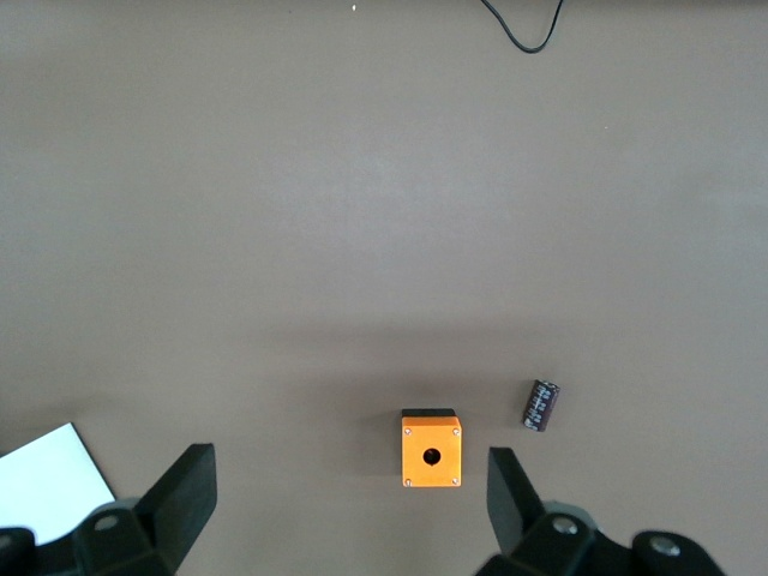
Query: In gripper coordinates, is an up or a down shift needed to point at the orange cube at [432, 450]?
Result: Down.
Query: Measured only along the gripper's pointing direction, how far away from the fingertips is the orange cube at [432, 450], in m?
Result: 0.397 m forward.
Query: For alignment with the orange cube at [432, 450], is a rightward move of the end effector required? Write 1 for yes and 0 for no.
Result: 1
